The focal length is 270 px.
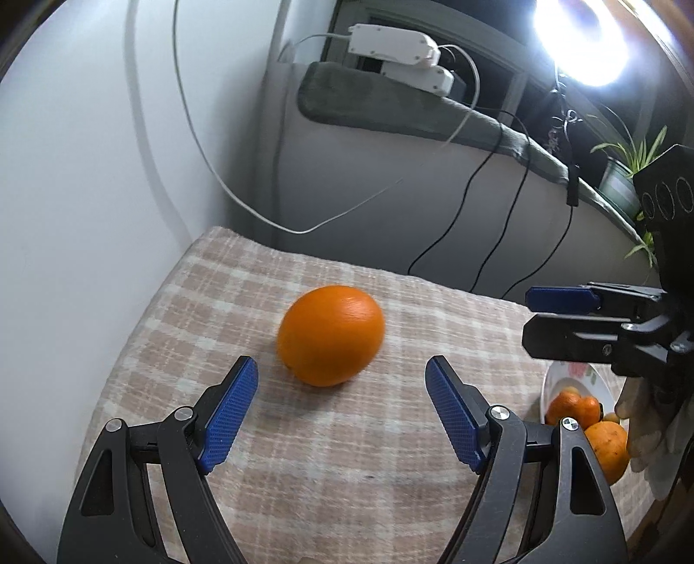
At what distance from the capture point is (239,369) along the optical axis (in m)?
0.10

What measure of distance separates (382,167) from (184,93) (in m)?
0.27

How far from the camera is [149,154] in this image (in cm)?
13.6

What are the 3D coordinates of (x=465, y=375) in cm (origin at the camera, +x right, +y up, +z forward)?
(11.0, -7.7, 21.0)

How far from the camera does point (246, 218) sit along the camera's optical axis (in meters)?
0.40

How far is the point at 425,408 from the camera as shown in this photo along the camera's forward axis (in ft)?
0.60

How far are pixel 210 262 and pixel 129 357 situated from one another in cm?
11.8

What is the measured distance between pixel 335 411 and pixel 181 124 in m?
0.25

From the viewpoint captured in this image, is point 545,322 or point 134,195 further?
point 134,195

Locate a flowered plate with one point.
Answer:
(579,375)

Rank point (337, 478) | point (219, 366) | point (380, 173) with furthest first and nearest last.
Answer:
point (380, 173), point (219, 366), point (337, 478)

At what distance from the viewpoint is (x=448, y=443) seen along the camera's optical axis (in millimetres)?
163

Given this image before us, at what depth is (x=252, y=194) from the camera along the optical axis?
388mm

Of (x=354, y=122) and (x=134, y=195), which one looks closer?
(x=134, y=195)

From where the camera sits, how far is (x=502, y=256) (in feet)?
1.33

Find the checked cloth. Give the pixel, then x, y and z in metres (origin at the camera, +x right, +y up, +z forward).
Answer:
[304, 456], at (-0.023, -0.104, 0.141)

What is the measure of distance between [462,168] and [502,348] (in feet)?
0.81

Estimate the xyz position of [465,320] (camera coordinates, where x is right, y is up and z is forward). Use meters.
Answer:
(0.130, -0.034, 0.258)

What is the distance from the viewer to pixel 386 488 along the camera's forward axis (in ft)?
0.44
